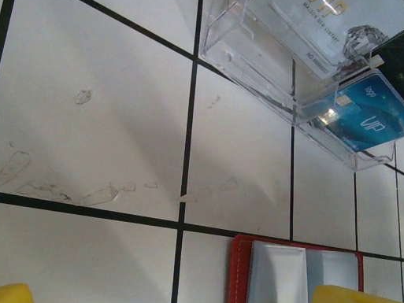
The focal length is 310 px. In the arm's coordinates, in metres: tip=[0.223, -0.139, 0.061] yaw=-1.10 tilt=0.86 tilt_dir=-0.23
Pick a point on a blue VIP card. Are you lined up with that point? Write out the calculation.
Blue VIP card: at (376, 114)
Going straight down, the gripper lands at: (97, 279)
Offset right in the picture ≈ 0.203 m
Offset up in the picture ≈ 0.111 m
Picture right, in the arm's axes = (cos(yaw), sin(yaw)) = (cos(-1.10), sin(-1.10)) = (0.454, -0.891)
Picture up, in the arm's axes = (-sin(yaw), cos(yaw)) = (0.891, 0.454)
Move = offset right · picture right + offset up · picture up = 0.203 · (0.454, -0.891) + 0.111 · (0.891, 0.454) = (0.191, -0.130) m
New position = tip + move = (0.223, -0.139) + (0.191, -0.130) = (0.414, -0.269) m
Length of the move = √(0.191² + (-0.130)²) = 0.231 m
Lined up (within 0.02 m)? 0.231 ≥ 0.02, so no
